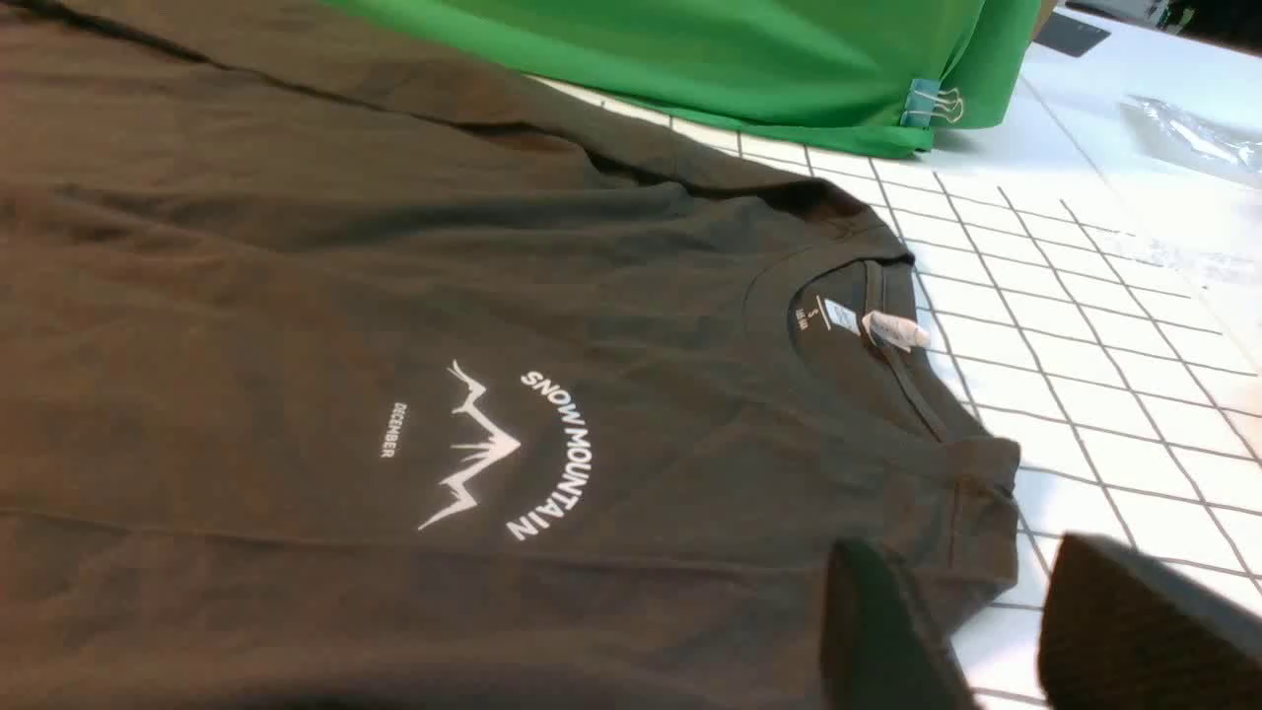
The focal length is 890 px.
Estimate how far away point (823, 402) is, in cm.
39.1
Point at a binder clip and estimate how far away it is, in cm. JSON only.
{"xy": [931, 98], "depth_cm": 63.6}
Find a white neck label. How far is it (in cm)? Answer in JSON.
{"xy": [892, 330], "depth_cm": 44.0}
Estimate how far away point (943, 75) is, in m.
0.634
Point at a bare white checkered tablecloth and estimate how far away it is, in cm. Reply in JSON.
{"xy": [1085, 375], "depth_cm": 45.5}
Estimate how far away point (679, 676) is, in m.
0.269
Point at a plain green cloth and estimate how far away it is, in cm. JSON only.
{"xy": [690, 49], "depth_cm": 62.9}
